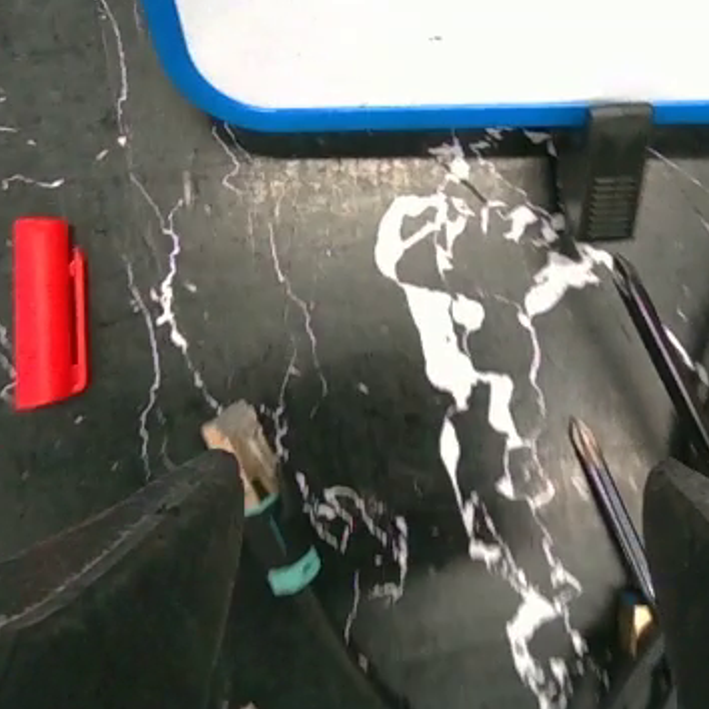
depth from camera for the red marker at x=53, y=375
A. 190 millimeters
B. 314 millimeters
A
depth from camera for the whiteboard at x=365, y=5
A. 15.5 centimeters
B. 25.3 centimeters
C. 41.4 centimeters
A
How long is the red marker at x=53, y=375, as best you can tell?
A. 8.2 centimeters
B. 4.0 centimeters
B
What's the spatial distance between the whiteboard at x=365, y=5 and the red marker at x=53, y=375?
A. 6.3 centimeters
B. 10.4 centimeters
B
